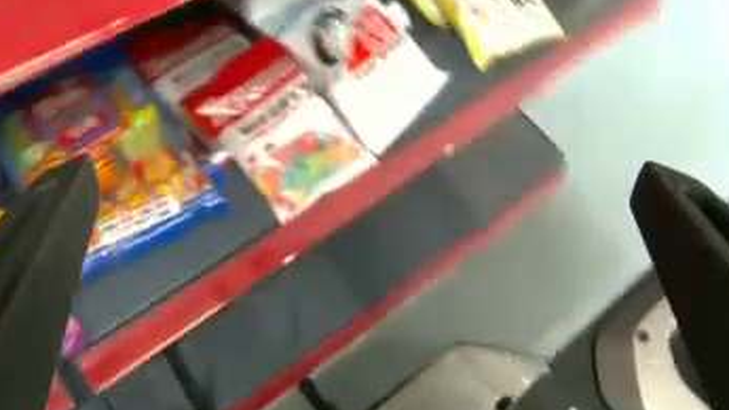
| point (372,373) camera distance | 116 centimeters |
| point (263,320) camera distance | 107 centimeters |
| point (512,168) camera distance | 131 centimeters |
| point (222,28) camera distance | 76 centimeters |
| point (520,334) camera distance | 126 centimeters |
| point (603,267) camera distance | 135 centimeters |
